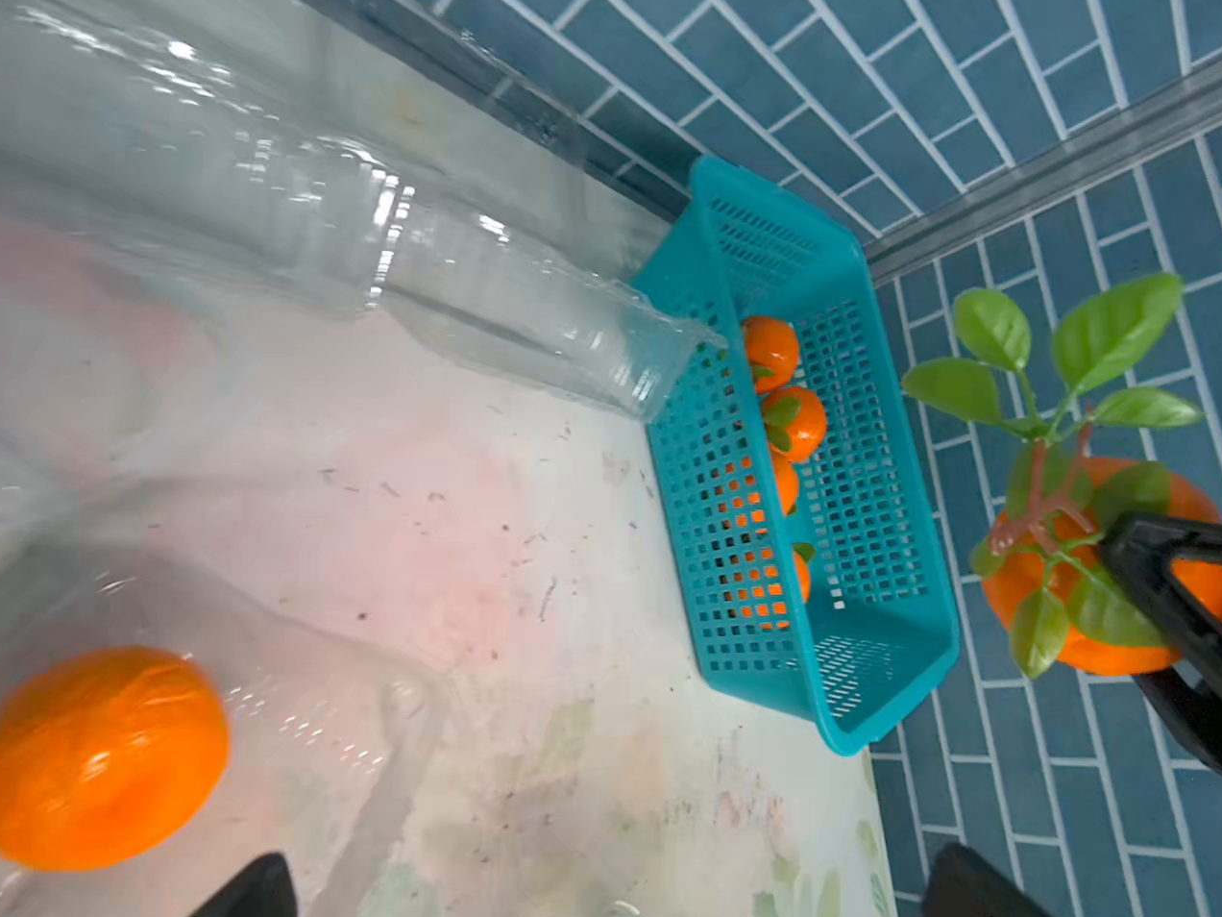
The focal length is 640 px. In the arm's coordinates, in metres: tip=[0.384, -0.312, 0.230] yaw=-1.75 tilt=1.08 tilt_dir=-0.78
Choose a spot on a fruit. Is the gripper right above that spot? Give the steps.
Fruit: pixel (104, 749)
Going straight down, the gripper lands at: (188, 787)
Gap right in the picture ≈ -0.038 m
Gap up in the picture ≈ 0.013 m
Picture right, in the arm's axes = (cos(yaw), sin(yaw)) = (cos(-1.75), sin(-1.75)) = (-0.178, -0.984)
Picture up, in the arm's axes = (-sin(yaw), cos(yaw)) = (0.984, -0.178)
Move = gap right × picture right + gap up × picture up = -0.038 × (-0.178, -0.984) + 0.013 × (0.984, -0.178) = (0.020, 0.035) m
Target = tip + move = (0.384, -0.312) + (0.020, 0.035) = (0.404, -0.277) m
Distance to move = √(0.020² + 0.035²) = 0.040 m
Lined up (within 0.02 m)? 0.040 ≥ 0.02, so no
